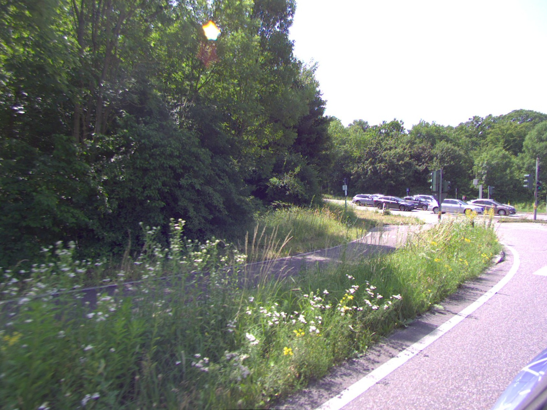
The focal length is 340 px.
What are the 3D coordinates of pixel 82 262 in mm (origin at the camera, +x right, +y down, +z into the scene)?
(-4294, 1248, 7476)

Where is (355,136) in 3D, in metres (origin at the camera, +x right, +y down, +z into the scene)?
(16.39, -13.19, 68.43)

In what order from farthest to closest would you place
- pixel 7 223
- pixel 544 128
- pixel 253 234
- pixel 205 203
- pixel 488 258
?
pixel 544 128 > pixel 253 234 > pixel 205 203 > pixel 488 258 > pixel 7 223

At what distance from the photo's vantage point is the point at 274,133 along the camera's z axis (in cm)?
1553

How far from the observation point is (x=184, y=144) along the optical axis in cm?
874

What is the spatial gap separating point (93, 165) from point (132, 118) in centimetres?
149

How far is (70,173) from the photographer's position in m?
7.24

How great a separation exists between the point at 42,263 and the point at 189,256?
3.31 metres

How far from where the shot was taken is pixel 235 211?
34.7 feet

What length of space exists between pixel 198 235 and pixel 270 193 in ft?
26.9

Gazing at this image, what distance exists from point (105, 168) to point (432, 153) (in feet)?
207

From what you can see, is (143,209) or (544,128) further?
(544,128)

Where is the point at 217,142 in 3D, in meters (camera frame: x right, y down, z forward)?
(-1.80, -1.92, 10.75)

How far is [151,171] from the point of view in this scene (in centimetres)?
792

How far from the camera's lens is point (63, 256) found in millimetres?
7267

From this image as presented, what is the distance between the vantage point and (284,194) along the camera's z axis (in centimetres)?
1854

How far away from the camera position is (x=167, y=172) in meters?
8.37

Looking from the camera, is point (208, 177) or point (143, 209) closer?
point (143, 209)

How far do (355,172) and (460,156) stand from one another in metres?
17.6

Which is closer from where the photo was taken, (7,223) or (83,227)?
(7,223)

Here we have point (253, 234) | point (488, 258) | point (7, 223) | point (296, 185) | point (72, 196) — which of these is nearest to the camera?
point (7, 223)

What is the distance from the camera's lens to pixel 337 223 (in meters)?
17.8

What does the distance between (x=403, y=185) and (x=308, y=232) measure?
53894 mm
